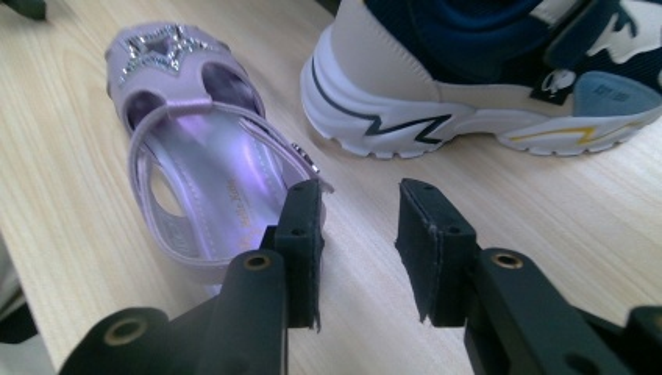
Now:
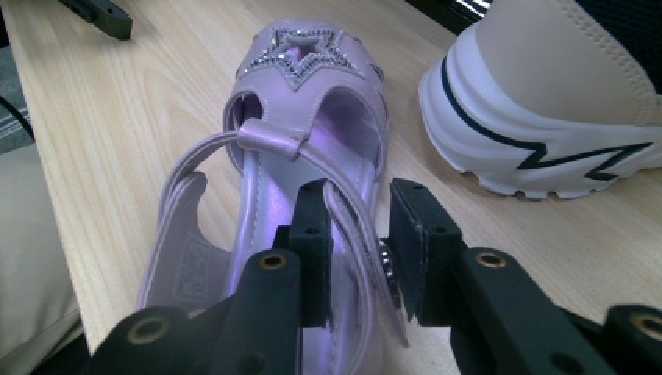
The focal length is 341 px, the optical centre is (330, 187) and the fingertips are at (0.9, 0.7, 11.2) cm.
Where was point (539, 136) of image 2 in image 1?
[374, 110]
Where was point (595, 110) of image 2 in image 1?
[403, 90]
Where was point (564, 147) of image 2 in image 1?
[391, 118]
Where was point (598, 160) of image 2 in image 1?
[419, 127]
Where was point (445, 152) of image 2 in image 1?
[315, 123]
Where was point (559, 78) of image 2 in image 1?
[376, 68]
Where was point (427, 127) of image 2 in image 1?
[303, 105]
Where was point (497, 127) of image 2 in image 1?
[346, 104]
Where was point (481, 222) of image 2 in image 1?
[343, 177]
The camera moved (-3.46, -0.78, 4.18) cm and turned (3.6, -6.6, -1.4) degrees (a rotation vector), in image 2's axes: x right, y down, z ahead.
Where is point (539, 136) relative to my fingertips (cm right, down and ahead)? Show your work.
In image 1: (374, 110)
Lens distortion: small
With the camera's turn undone = (374, 110) rotated by (-3.6, 6.6, 1.4) degrees = (416, 132)
Disparity in x = 416 - 539 = -123 px
Pixels from centre = 416 - 330 = 86 px
Depth = (focal length * move right - pixels from centre * move ahead) / disparity = (341 * (-3.46) - 86 * 4.18) / (-123) = (-1179.86 - 359.48) / (-123) = -1539.34 / (-123) = 12.5 cm
Right of the camera = (x - centre x) * depth / focal length = (539 - 330) * 12.5 / 341 = 7.7 cm
Down from the camera = (y - centre y) * depth / focal length = (136 - 187) * 12.5 / 341 = -1.9 cm
Offset = (right, down, depth) - fingertips = (7.7, -1.9, 12.5) - (0.9, 0.7, 11.2) = (6.8, -2.6, 1.3) cm
Between the fingers? no
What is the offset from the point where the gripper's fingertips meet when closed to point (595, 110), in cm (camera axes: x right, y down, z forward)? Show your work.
In image 1: (403, 90)
Lens distortion: small
With the camera's turn undone = (403, 90) rotated by (-3.6, 6.6, 1.4) degrees = (446, 112)
Disparity in x = 446 - 595 = -149 px
Pixels from centre = 446 - 330 = 116 px
Depth = (focal length * move right - pixels from centre * move ahead) / disparity = (341 * (-3.46) - 116 * 4.18) / (-149) = (-1179.86 - 484.88) / (-149) = -1664.74 / (-149) = 11.2 cm
Right of the camera ~ 8.9 cm
Down from the camera ~ -2.5 cm
Offset = (right, down, depth) - fingertips = (8.9, -2.5, 11.2) - (0.9, 0.7, 11.2) = (8.0, -3.2, 0.0) cm
Between the fingers? no
